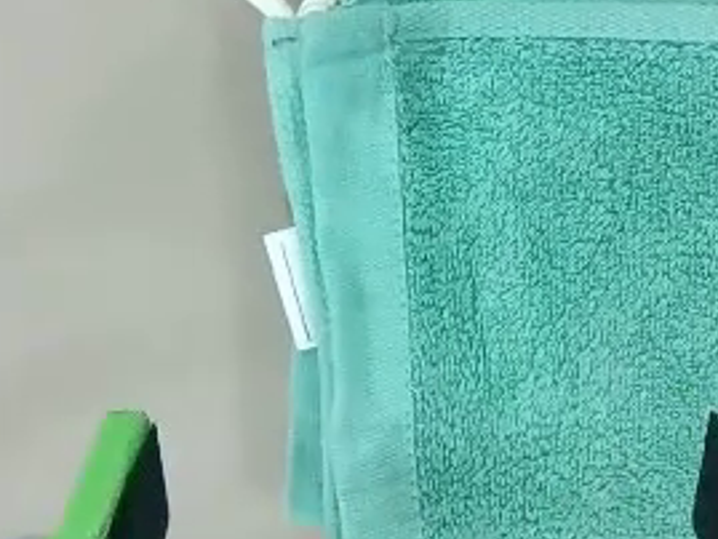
**Question:** Calculate the distance from the surface at [212, 289] to the surface at [380, 201]. (Unit: m)
**Answer:** roughly 0.06 meters

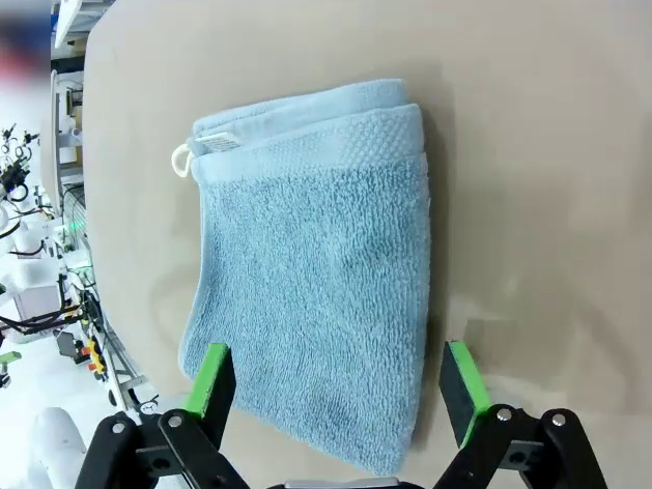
**Question:** Calculate the distance from the surface at [343, 117] to the surface at [259, 143]. (Unit: m)
**Answer:** roughly 0.06 meters

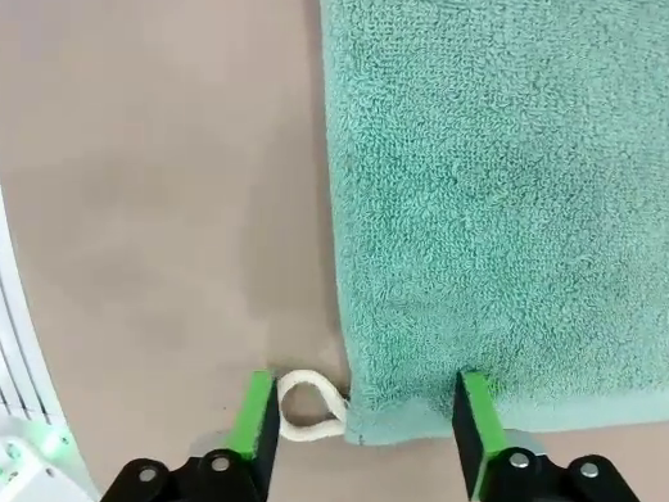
**Question:** Calculate the distance from the surface at [545, 8] to the surface at [59, 462]. (Unit: m)
**Answer:** roughly 0.50 meters

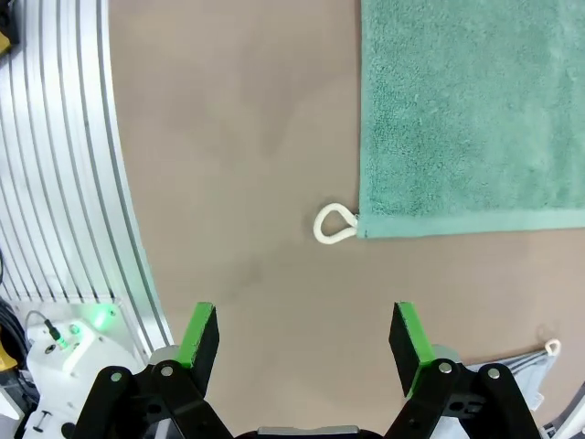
**Question:** Calculate the distance from the surface at [321, 239] to the surface at [570, 334]. (Unit: m)
**Answer:** roughly 0.36 meters

